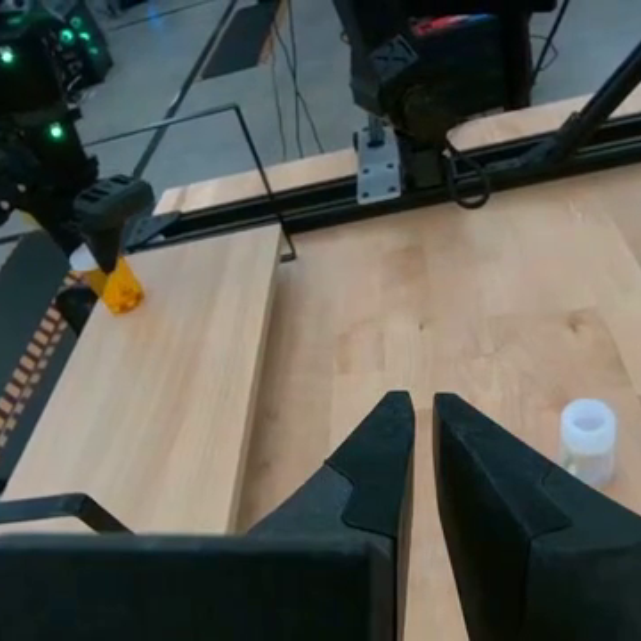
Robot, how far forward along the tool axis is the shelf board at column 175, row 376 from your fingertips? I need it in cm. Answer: 34.7 centimetres
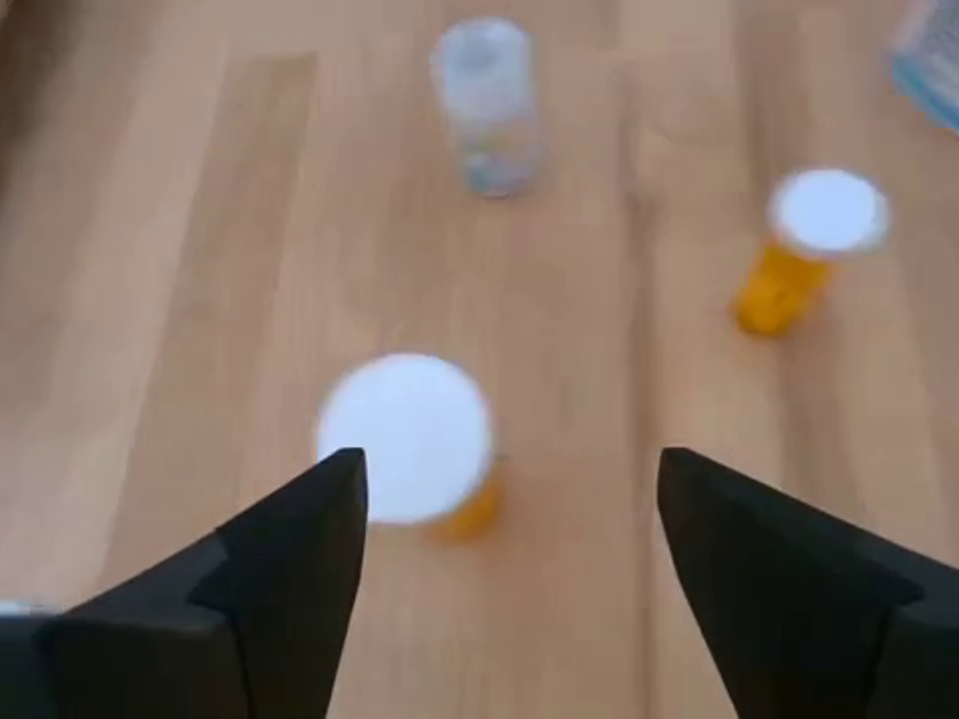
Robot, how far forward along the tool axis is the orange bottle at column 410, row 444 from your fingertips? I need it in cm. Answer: 4.9 centimetres
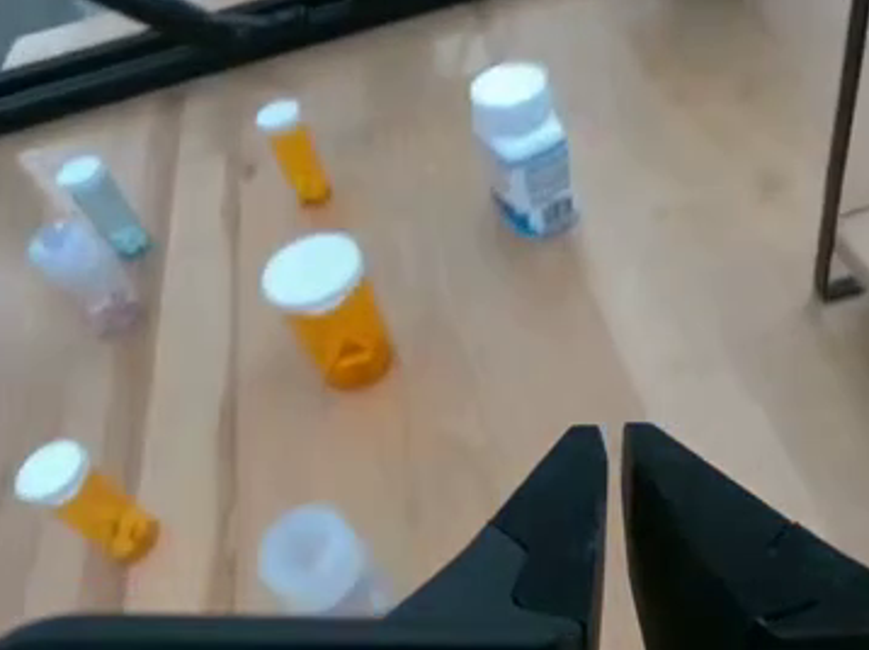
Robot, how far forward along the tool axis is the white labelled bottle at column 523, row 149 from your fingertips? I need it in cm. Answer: 30.2 centimetres
